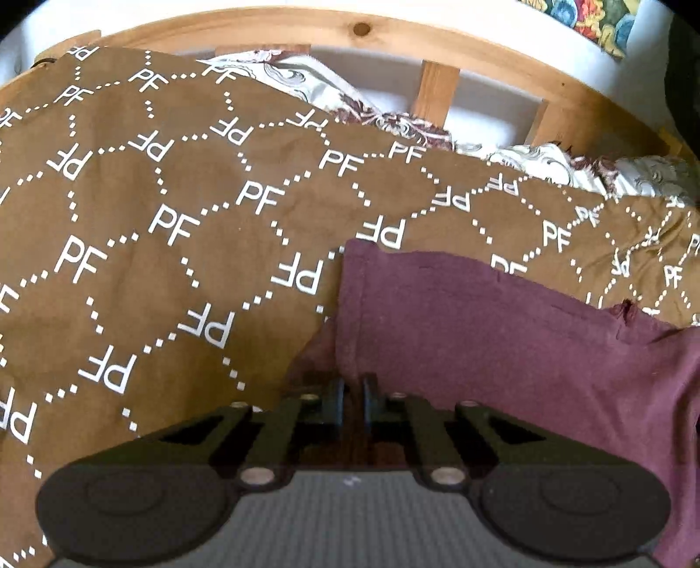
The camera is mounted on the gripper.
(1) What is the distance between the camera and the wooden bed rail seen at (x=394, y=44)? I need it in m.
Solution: 0.295 metres
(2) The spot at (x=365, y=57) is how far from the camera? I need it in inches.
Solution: 12.7 inches
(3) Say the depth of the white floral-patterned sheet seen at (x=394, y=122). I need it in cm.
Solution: 33.6 centimetres
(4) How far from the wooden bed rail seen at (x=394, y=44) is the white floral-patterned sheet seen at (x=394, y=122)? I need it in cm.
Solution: 10.7 centimetres
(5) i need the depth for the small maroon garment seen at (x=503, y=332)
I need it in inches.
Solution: 8.1 inches
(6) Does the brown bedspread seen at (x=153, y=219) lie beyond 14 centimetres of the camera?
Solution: yes
